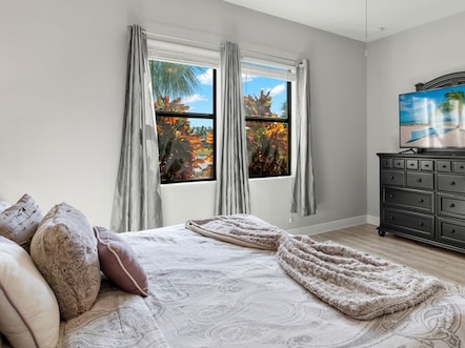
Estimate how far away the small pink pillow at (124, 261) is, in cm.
130.1
